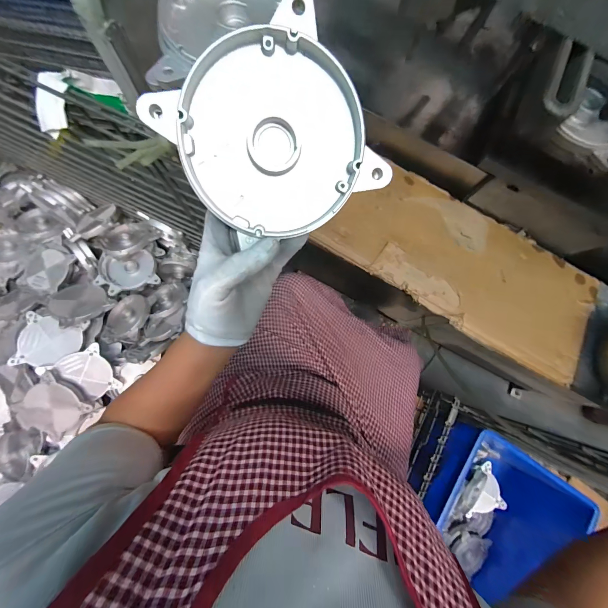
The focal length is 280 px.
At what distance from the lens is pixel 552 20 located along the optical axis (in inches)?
8.54

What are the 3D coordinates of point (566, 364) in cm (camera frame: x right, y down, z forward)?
(43.6, 10.1, 46.3)

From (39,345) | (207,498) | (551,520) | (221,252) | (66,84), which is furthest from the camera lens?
(551,520)

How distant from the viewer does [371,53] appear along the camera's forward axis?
0.459 m

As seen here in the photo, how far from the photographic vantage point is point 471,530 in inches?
39.43

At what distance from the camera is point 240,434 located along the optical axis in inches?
10.04

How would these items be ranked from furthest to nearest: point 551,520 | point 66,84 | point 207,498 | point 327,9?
point 551,520 → point 327,9 → point 66,84 → point 207,498

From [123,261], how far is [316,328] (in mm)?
657

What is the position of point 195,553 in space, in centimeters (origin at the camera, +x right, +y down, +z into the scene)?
(-6.4, 14.6, 16.4)

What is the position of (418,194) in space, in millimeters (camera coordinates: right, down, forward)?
(201, -191, 489)

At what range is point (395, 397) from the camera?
57.1cm

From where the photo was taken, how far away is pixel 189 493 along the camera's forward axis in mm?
194

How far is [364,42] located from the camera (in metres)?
0.457

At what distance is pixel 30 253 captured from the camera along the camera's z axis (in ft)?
3.054

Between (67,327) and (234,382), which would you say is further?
(67,327)

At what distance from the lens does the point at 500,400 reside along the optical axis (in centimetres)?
128.3

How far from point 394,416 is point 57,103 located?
0.727 m

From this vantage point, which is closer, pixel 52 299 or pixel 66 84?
pixel 66 84

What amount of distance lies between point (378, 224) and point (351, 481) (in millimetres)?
390

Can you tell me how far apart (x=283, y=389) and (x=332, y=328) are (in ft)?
0.609

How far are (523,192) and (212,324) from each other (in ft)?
1.628

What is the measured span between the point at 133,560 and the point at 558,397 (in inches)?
66.27

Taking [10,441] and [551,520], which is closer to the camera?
[10,441]
